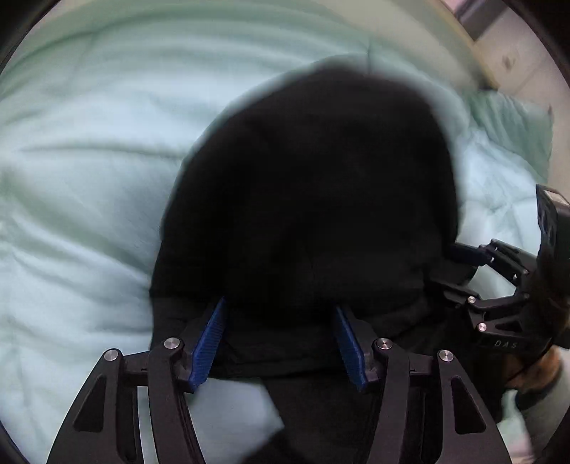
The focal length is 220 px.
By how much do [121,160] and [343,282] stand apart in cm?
19.9

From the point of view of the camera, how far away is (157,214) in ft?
0.479

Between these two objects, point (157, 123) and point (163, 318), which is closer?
point (163, 318)

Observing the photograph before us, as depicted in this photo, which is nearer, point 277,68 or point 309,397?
point 309,397

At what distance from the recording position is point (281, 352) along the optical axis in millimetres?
116

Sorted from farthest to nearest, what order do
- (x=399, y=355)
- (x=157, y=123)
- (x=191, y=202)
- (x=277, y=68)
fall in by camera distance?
1. (x=277, y=68)
2. (x=157, y=123)
3. (x=191, y=202)
4. (x=399, y=355)

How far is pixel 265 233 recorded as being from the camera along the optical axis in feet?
0.342

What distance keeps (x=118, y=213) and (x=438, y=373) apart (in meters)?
0.213

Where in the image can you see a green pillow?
(513, 129)

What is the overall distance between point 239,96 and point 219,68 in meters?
0.053

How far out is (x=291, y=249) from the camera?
4.28 inches

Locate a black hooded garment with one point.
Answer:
(314, 199)

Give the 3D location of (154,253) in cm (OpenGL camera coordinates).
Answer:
(-9.1, -0.8, -13.9)

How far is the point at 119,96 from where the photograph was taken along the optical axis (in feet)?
0.508

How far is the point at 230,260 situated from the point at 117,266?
3.82 inches

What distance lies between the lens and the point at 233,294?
116mm

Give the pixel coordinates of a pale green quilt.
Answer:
(78, 186)

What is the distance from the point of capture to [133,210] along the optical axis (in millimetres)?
140

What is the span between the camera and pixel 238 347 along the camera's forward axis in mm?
116

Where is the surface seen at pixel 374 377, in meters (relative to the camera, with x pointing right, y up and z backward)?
(0.034, -0.048, -0.062)
